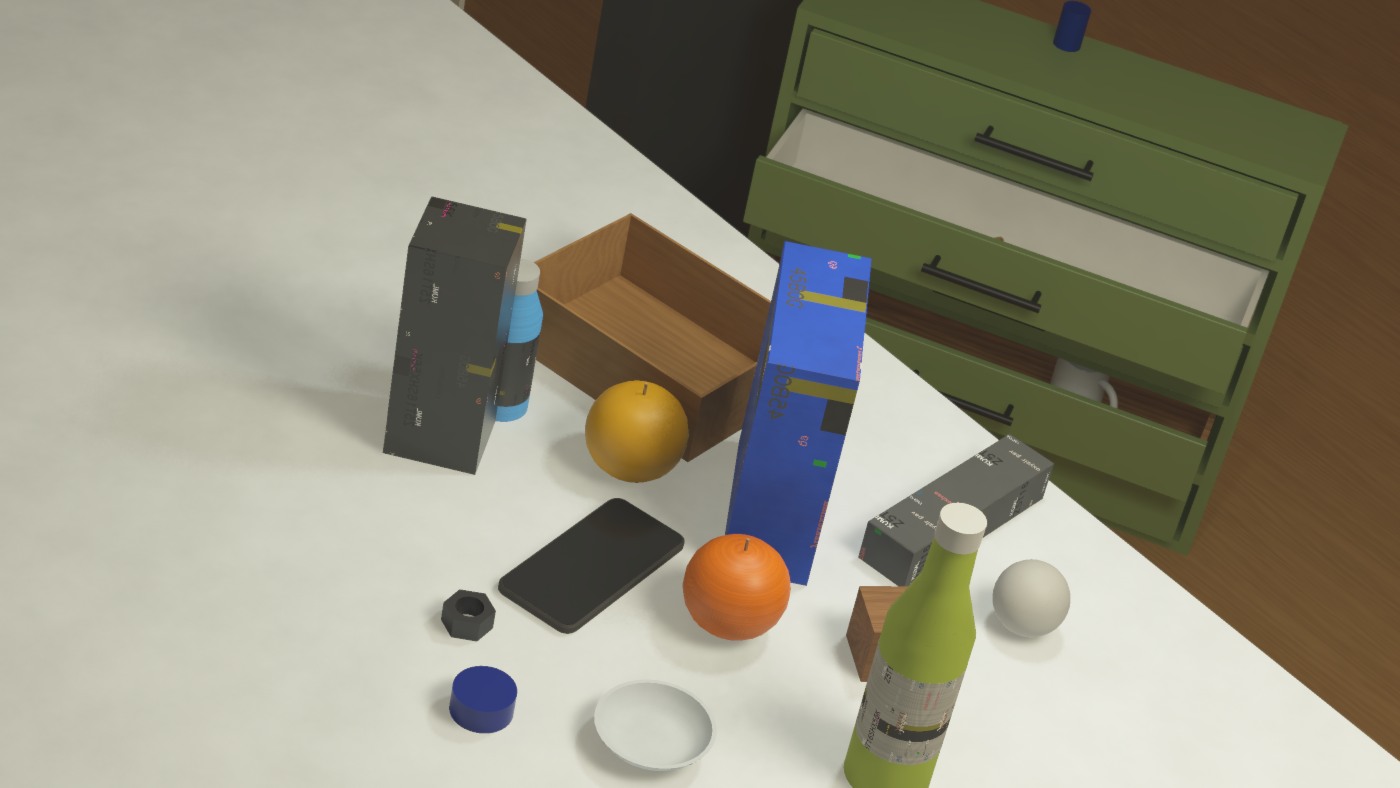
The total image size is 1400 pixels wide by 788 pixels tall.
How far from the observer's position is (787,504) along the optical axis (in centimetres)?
189.5

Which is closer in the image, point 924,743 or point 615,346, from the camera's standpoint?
point 924,743

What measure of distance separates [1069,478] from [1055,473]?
0.02m

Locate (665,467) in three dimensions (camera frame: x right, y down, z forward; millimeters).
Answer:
(-26, 55, 1973)

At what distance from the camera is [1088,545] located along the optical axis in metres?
2.03

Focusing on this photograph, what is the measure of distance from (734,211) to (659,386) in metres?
1.64

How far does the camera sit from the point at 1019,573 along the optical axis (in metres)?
1.91

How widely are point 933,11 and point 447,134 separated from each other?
3.487ft

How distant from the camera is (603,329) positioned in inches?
84.37

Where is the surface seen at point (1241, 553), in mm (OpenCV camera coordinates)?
(704, 207, 3430)

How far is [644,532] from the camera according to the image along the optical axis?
6.376 ft

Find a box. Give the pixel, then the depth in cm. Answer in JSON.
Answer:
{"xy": [453, 334], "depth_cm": 190.1}

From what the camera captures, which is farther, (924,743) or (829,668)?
(829,668)

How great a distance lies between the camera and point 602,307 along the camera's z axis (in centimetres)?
216.7

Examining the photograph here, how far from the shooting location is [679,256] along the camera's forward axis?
215.3 centimetres

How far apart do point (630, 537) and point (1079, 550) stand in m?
0.35

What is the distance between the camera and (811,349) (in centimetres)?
184.2

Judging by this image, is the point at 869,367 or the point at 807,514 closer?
the point at 807,514
